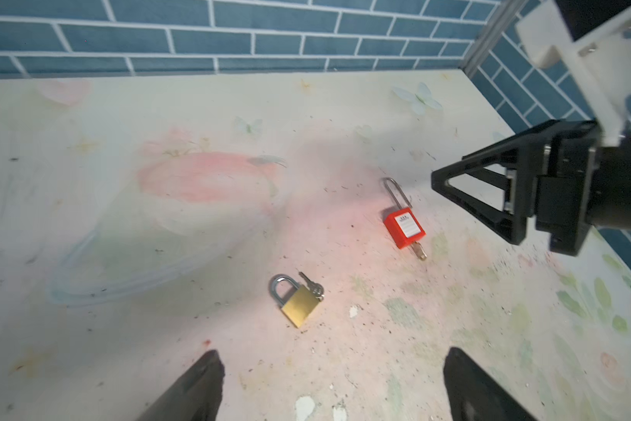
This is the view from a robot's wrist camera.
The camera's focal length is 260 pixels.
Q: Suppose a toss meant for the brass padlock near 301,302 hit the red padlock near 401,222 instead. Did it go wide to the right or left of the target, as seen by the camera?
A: right
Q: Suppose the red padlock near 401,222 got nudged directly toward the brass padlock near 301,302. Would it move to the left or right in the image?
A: left
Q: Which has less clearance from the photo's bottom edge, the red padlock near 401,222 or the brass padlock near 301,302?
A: the brass padlock
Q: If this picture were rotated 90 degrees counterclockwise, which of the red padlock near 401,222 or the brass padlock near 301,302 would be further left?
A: the red padlock
